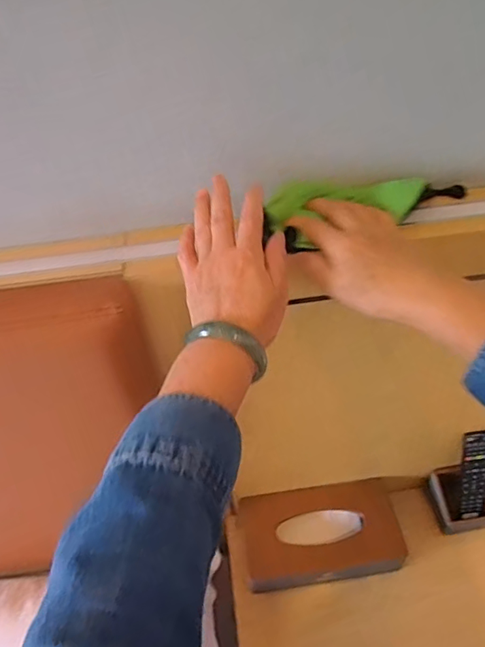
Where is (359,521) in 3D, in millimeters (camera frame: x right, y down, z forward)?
(189, 321, 803)

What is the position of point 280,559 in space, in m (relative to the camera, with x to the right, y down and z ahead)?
(0.059, 0.367, 0.772)

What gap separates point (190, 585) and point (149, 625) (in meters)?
0.039

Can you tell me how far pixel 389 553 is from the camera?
78.2 cm

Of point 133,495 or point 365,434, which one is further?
point 365,434

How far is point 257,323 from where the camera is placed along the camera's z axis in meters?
0.389

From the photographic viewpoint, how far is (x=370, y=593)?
2.461 ft

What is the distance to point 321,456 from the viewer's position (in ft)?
2.540

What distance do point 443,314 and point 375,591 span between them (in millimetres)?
564

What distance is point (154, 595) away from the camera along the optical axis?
24.5 centimetres

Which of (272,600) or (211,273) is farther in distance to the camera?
(272,600)

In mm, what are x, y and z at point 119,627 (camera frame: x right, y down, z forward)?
(-57, 142, 231)

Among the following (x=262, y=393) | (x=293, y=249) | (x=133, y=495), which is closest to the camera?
(x=133, y=495)

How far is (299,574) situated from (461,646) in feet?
0.819

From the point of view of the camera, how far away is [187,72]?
2.561 ft

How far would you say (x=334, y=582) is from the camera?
754mm

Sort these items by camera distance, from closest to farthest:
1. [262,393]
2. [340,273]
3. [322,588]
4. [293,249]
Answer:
[340,273]
[293,249]
[262,393]
[322,588]

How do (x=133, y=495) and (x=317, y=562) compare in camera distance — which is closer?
(x=133, y=495)

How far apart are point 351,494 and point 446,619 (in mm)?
217

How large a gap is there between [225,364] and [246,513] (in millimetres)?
515

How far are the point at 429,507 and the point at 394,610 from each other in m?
0.167

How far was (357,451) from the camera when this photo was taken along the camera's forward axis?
769 mm

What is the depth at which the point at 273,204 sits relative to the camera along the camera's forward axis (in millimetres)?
475
